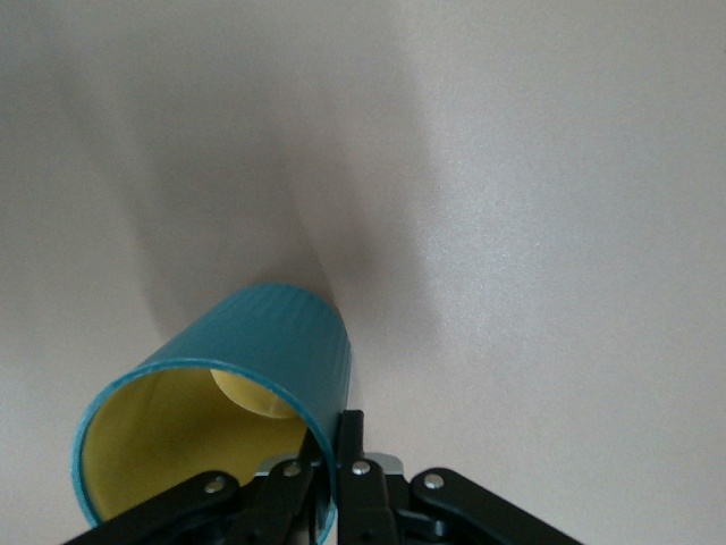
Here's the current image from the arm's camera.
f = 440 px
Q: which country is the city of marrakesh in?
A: marrakesh is in morocco.
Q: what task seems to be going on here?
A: it looks like a cup is being picked up or moved.
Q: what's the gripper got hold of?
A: the side of a cup
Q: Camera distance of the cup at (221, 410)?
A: About 206 mm.
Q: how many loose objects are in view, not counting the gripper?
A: there's just one.
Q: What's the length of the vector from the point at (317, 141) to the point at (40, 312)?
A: About 166 mm.
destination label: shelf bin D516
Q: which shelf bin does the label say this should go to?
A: bin D516
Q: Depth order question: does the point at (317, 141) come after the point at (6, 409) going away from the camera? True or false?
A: False.
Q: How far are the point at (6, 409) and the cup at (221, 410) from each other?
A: About 130 mm.
